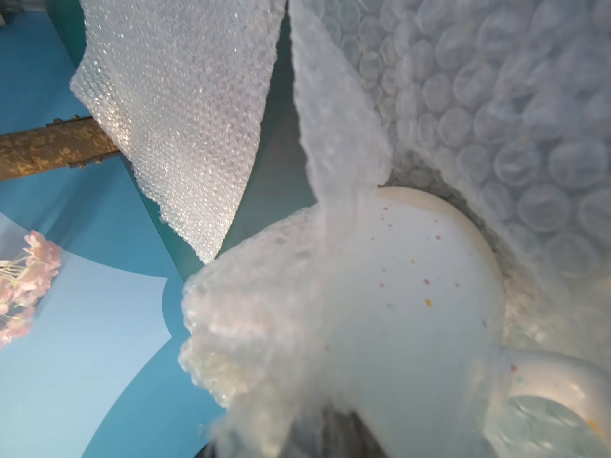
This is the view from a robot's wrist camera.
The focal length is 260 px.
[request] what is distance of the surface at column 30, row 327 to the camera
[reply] 50.3 cm
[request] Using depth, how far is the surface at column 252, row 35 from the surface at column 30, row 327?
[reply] 63.9 cm
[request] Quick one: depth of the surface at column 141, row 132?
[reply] 34.5 cm
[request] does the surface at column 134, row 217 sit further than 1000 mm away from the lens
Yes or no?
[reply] no
